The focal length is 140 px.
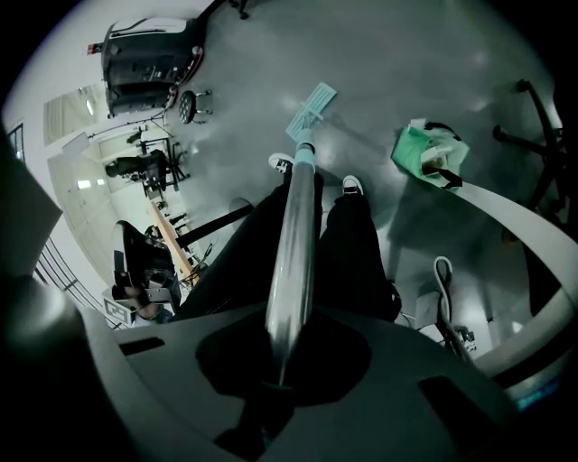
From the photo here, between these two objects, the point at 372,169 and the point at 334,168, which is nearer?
the point at 372,169

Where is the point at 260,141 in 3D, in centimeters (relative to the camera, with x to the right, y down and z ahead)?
(-20.1, -63.8, 85.2)

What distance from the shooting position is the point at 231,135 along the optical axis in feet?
3.180

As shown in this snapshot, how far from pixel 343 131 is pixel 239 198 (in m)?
1.039

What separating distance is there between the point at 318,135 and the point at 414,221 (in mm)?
678

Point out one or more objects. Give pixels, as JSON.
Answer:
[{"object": "green bag", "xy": [430, 152]}, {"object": "silvery handle", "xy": [293, 243]}]

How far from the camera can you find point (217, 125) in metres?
1.001

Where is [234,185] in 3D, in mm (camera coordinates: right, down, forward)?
(-527, -442, 1226)

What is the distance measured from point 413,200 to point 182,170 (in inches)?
113.79

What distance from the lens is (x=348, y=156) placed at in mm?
617

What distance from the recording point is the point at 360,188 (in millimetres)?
619

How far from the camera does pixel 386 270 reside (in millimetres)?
728

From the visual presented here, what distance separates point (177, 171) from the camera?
1724 mm

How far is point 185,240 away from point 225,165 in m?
0.799

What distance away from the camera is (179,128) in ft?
4.626

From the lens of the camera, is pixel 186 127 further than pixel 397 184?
Yes

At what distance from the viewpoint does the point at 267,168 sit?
92.5 centimetres

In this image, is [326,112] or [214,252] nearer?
[326,112]
